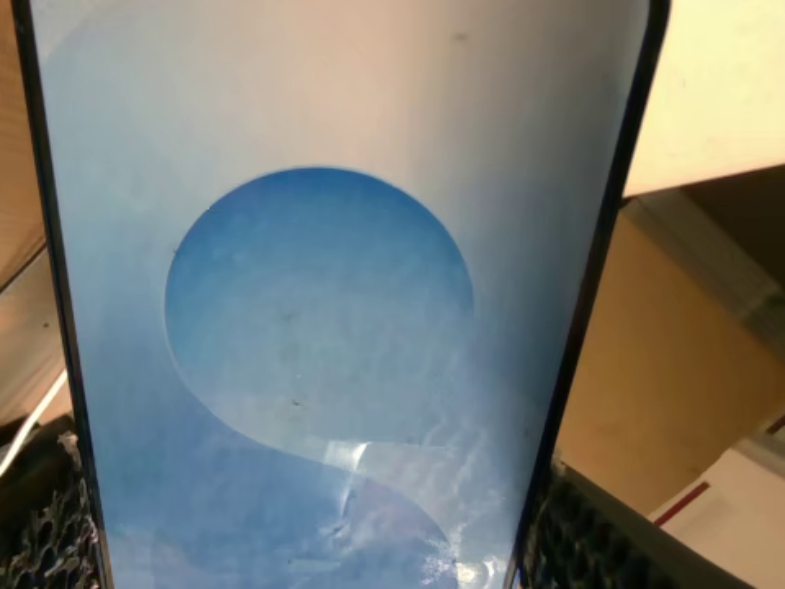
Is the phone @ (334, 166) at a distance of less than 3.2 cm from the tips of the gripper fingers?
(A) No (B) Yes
(A)
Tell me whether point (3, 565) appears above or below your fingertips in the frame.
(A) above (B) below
(B)
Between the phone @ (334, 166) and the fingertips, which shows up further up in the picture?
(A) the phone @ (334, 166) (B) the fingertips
(A)
